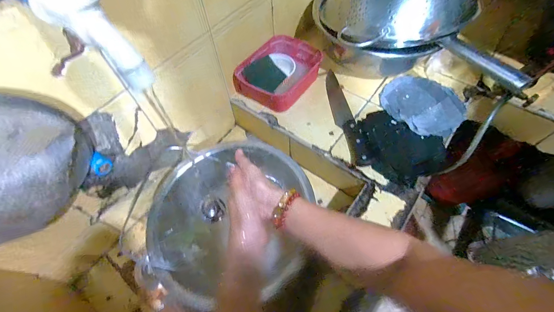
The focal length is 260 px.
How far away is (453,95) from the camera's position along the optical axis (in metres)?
0.640

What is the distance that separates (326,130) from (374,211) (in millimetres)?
211

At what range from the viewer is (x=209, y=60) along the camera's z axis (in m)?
0.545

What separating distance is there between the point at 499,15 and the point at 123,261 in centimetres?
115.3

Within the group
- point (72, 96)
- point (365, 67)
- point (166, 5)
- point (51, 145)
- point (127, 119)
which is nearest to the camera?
point (51, 145)

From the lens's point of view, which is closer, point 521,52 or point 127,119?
point 127,119

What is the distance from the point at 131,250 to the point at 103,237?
0.065 metres

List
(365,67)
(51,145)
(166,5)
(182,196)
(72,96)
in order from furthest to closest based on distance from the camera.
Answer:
1. (365,67)
2. (182,196)
3. (166,5)
4. (72,96)
5. (51,145)

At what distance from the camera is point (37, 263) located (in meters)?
0.480

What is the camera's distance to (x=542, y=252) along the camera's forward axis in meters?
0.450

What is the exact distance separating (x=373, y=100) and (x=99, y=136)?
0.587 m

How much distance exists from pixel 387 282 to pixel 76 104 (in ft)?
1.633

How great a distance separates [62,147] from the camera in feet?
1.130

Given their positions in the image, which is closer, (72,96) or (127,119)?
(72,96)

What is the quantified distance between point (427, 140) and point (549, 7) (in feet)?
1.397

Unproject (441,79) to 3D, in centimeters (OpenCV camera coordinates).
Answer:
(43.0, -20.1, 69.1)

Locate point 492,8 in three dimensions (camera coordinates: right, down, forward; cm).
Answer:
(61.0, -41.7, 74.7)

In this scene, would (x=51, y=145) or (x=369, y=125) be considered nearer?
(x=51, y=145)

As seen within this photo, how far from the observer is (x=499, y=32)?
2.434ft

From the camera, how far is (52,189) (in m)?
0.341

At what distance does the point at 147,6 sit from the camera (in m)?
0.395

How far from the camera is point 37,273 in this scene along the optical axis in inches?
18.83

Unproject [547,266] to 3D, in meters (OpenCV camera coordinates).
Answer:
(0.442, 0.181, 0.432)
